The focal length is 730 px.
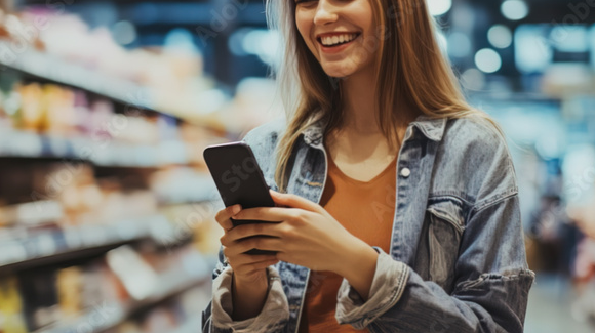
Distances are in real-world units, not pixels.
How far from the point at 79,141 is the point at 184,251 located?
2.41m

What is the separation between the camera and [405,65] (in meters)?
1.33

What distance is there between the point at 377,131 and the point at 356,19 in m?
0.25

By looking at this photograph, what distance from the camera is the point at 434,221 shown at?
4.07 ft

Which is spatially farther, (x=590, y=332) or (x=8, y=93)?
(x=590, y=332)

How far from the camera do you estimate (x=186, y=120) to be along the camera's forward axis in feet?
22.2

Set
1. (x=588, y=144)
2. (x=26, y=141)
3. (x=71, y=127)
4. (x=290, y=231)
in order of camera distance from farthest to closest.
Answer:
(x=588, y=144)
(x=71, y=127)
(x=26, y=141)
(x=290, y=231)

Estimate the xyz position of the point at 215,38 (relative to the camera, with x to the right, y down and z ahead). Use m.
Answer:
(-1.50, -2.36, 13.42)

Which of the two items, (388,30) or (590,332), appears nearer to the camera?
(388,30)

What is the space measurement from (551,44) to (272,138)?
17.9 m

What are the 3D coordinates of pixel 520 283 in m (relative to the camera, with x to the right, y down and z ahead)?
(0.36, 0.19, 1.17)

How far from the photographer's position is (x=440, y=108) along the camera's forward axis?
1347 millimetres

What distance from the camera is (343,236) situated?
1.09 metres

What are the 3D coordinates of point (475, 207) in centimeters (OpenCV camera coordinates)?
(30, 7, 121)

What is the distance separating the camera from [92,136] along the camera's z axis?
447cm

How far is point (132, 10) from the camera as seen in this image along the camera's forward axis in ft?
49.9

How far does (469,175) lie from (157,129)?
4853 millimetres

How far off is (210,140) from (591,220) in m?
4.26

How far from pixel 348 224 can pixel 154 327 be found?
4500 millimetres

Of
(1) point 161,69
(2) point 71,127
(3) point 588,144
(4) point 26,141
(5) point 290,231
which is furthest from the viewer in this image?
(3) point 588,144

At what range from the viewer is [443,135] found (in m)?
1.30

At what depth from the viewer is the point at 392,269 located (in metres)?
1.11
